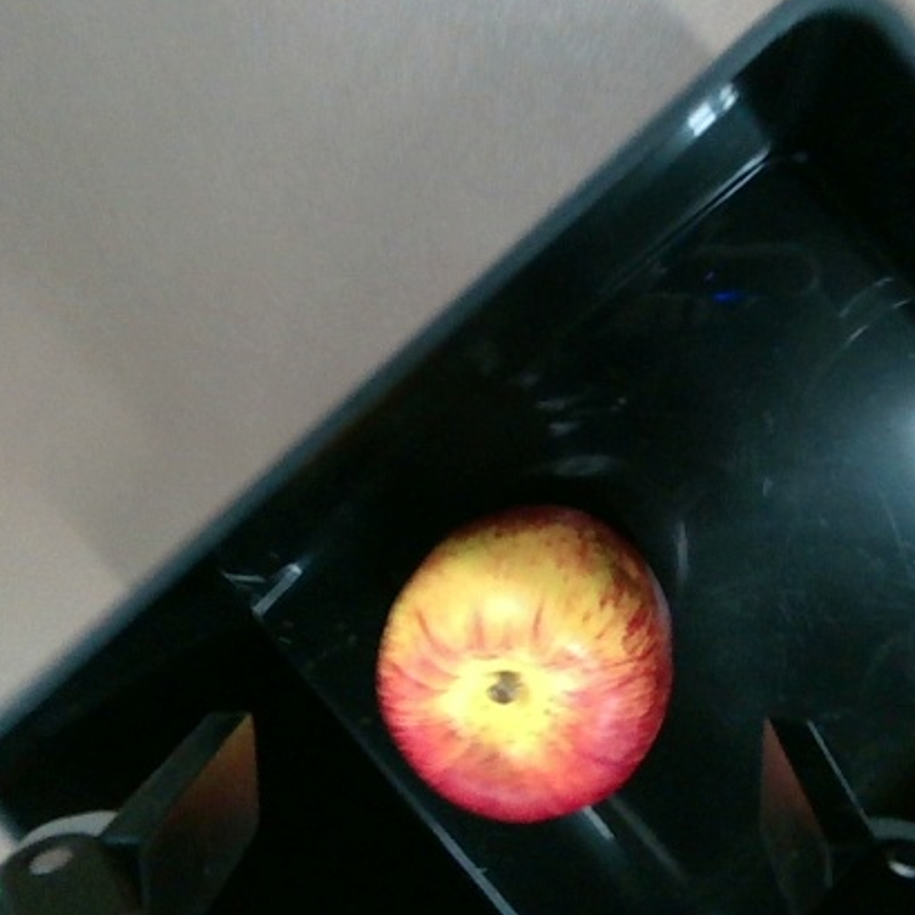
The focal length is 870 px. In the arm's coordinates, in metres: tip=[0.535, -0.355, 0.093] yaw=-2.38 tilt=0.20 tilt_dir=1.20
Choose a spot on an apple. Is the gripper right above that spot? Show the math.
Apple: pixel (523, 695)
Spot straight below the gripper: (543, 691)
Error right in the image ≈ -0.005 m
Error up in the image ≈ -0.002 m
Image right, in the arm's axes = (cos(yaw), sin(yaw)) = (cos(-2.38), sin(-2.38)) = (-0.724, -0.690)
Image up, in the arm's axes = (-sin(yaw), cos(yaw)) = (0.690, -0.724)
Move = error right * image right + error up * image up = -0.005 * (-0.724, -0.690) + (-0.002) * (0.690, -0.724) = (0.002, 0.005) m
Target = tip + move = (0.535, -0.355) + (0.002, 0.005) = (0.537, -0.350) m
Length of the move = sqrt(0.002^2 + 0.005^2) = 0.005 m
Lined up (within 0.02 m)? 0.005 < 0.02, so yes
